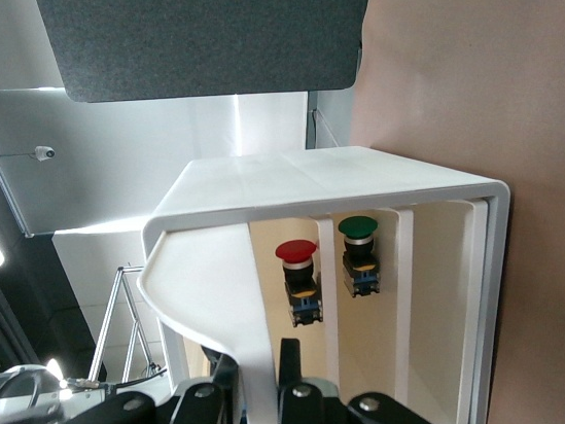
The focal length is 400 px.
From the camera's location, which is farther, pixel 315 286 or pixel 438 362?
pixel 438 362

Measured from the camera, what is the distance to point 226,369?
13.4 cm

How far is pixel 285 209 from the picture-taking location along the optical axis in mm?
293

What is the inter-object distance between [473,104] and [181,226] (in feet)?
0.942

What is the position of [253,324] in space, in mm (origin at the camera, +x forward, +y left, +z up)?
(164, 12, -47)

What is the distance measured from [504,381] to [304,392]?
1.049ft

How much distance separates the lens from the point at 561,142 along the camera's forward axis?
0.274 m

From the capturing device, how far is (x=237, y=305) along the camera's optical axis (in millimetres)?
181

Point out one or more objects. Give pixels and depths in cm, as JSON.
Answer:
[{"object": "cabinet", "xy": [366, 174], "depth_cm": 37.8}]

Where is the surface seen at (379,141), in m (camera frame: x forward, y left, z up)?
(0.617, -0.149, 0.108)

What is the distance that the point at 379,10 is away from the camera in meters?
0.579

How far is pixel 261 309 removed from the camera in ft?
0.579

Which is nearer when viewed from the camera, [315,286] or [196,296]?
[196,296]

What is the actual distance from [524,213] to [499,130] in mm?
75

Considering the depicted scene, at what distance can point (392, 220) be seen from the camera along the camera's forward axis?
13.79 inches

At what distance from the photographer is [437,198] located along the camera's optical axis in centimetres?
31.0

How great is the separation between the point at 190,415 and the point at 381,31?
589 mm
